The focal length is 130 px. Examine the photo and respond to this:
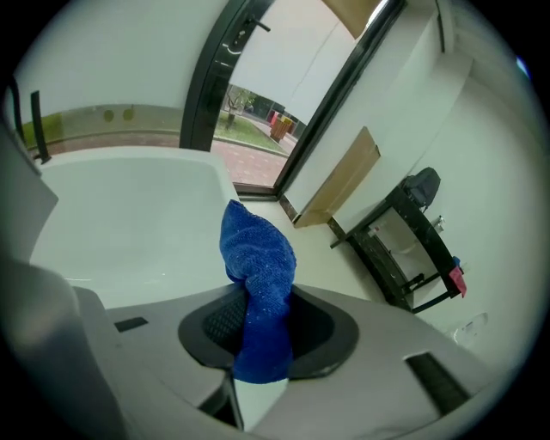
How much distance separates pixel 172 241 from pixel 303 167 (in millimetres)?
1099

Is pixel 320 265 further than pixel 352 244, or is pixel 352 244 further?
pixel 352 244

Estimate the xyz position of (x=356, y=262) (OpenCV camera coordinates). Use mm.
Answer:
(949, 496, 1272)

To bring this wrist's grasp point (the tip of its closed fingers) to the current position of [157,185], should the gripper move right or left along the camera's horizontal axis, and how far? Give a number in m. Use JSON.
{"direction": "left", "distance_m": 0.293}

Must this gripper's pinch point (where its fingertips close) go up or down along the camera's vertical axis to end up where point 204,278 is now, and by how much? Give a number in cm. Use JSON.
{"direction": "down", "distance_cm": 10.6}

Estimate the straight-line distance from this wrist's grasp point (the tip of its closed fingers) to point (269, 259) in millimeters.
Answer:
27

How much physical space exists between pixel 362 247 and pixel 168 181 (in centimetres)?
137.8

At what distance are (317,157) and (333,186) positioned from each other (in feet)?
0.902

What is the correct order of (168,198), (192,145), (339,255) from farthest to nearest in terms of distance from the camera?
1. (339,255)
2. (192,145)
3. (168,198)

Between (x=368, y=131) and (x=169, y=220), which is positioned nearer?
(x=169, y=220)

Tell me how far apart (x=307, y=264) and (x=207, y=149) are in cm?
109.2

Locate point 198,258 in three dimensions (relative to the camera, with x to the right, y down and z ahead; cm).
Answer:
(-20.3, 11.1, 32.6)

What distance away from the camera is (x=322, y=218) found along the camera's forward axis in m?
1.403

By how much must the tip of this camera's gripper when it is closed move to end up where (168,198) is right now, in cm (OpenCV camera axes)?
(-28.2, -11.1, 20.0)

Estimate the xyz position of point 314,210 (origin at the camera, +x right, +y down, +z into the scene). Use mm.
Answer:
(391, -79, 1169)

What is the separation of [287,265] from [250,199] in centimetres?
113.6

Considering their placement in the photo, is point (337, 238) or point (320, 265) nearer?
point (320, 265)

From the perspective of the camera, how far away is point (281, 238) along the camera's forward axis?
0.339 ft

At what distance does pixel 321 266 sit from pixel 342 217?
69.4cm

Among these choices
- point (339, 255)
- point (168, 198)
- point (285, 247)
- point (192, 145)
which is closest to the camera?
point (285, 247)

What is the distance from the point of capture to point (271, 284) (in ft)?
0.282

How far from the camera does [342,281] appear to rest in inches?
40.08

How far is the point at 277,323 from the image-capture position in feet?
0.262

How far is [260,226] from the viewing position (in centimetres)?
10.5

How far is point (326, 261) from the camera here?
1105 millimetres

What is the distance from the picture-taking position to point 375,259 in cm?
97.6

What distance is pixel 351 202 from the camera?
1.313 m
